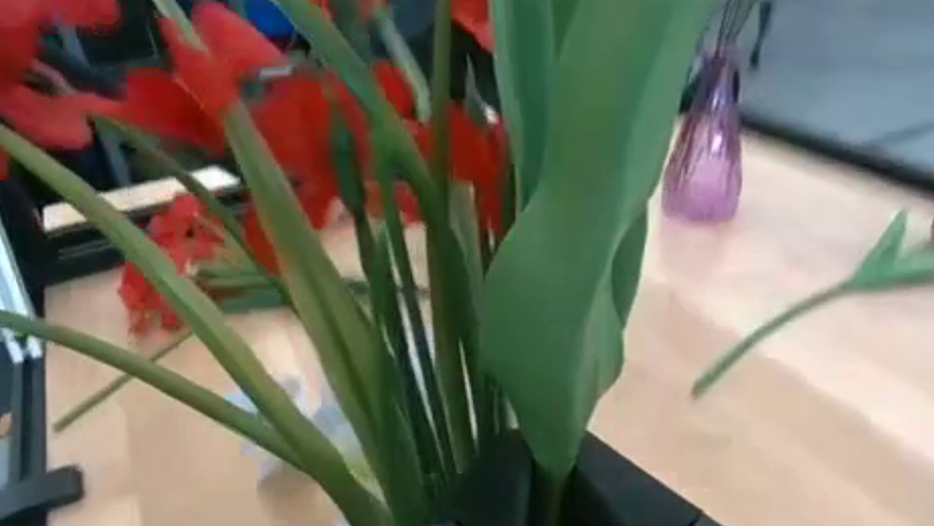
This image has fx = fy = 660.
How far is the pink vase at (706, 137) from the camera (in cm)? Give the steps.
Actual size: about 13.7 cm
Edge pixels: (699, 221), (714, 54)
Apparent size = sqrt((714 - 699)^2 + (221 - 54)^2) = 168 px
Distance = focal length * actual size / apparent size = 660 * 13.7 / 168 = 53.8 cm
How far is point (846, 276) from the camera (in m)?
0.499
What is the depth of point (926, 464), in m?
0.349
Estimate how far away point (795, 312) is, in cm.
46.5
